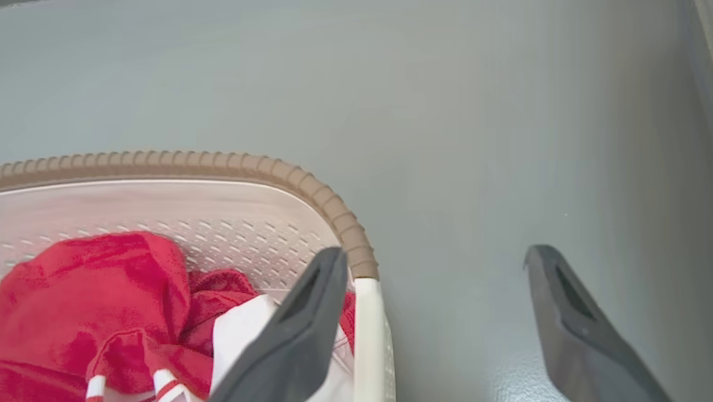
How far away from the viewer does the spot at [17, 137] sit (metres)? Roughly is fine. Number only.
0.46
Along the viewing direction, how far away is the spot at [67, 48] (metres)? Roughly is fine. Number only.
0.50
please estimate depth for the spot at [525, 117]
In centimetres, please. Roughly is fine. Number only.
33
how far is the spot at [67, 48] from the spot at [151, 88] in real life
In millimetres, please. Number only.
131
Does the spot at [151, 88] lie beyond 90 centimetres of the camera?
no
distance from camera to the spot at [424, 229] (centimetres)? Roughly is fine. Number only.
31
